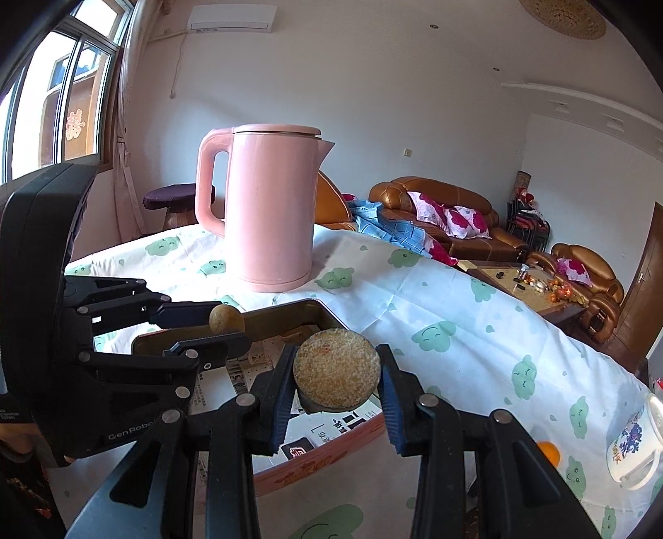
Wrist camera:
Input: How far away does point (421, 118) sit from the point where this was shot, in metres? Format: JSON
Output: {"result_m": 2.35}
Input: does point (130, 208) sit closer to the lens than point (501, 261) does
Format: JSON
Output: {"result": true}
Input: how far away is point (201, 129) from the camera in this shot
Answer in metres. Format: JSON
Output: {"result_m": 1.73}
